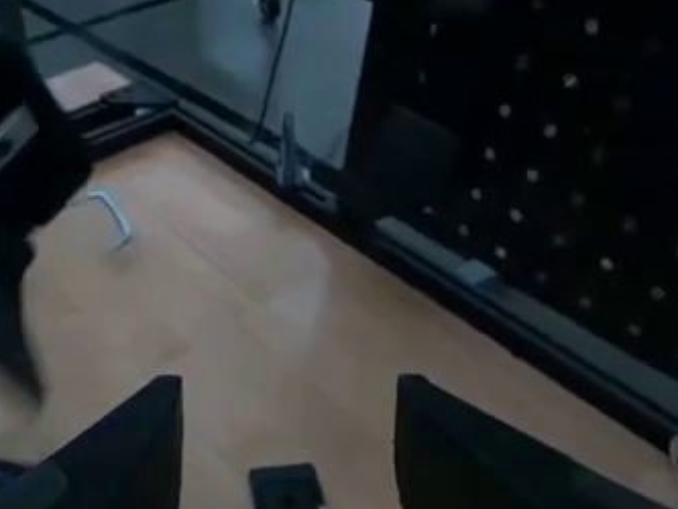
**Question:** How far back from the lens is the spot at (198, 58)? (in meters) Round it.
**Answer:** About 2.63 m

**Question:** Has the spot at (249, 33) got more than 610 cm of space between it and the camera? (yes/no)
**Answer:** No

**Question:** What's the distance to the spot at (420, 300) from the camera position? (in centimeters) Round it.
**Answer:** About 53 cm

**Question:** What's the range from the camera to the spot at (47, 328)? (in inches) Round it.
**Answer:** About 18 in

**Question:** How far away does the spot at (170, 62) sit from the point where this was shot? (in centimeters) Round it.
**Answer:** About 260 cm

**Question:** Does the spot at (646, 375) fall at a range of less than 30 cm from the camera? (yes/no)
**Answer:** No

